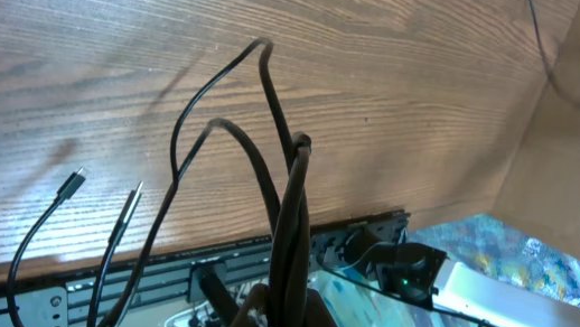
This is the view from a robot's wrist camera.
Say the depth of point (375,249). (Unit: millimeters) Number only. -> 513
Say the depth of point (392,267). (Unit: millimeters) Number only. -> 479
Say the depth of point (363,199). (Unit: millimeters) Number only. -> 605
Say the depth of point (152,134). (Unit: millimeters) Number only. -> 364
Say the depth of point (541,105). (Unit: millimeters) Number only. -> 850
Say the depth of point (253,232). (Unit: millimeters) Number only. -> 492
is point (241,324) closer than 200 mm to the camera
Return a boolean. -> True
